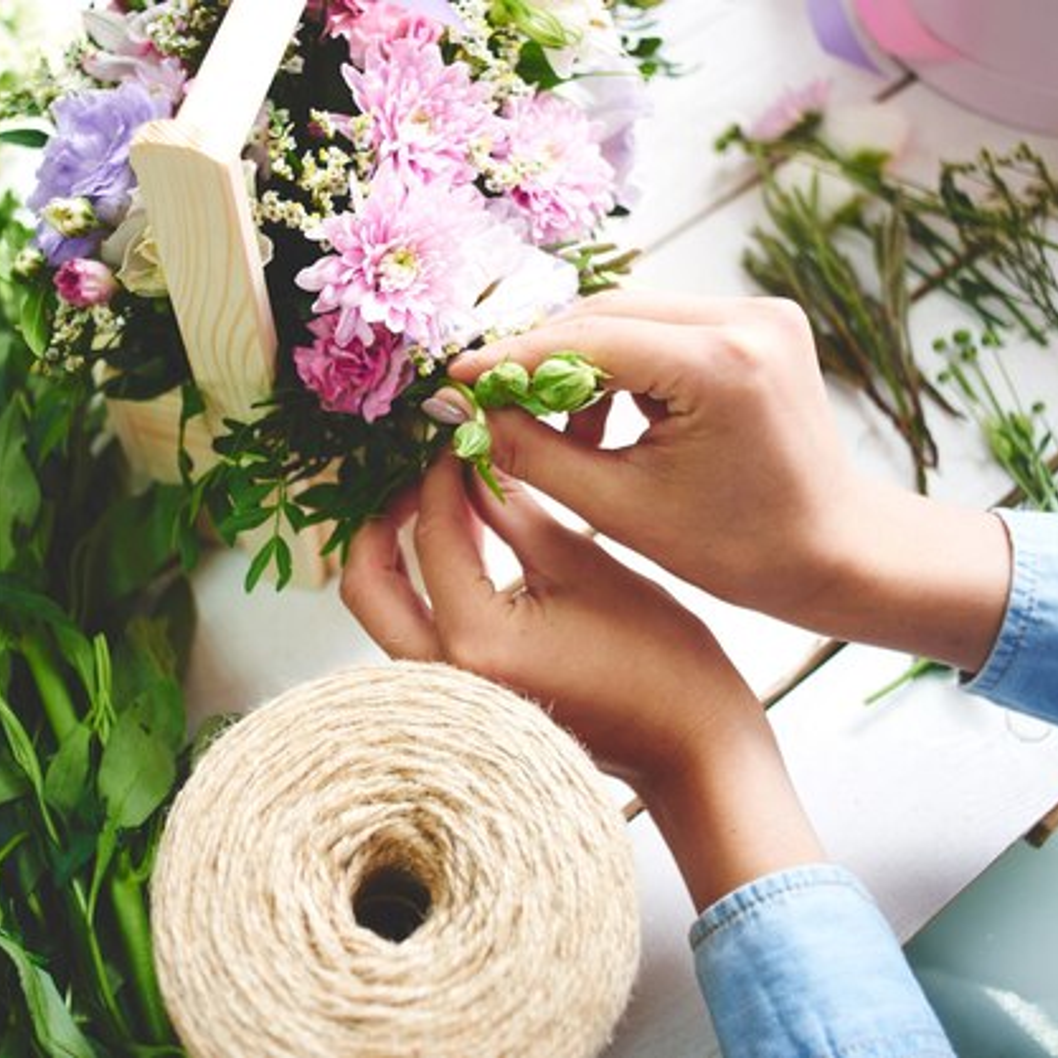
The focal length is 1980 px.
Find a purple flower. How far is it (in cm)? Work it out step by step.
Location: (407, 262)
Endpoints: (315, 303), (498, 222)
Apparent size = √((498 - 315)² + (303 - 222)²) = 200 px
Actual size ≈ 6.5 cm
Distance = focal length · actual size / apparent size = 1980 · 6.5 / 200 = 64.3 cm
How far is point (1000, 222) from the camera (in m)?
0.859
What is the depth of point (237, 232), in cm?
63.1
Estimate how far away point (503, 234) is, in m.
0.670
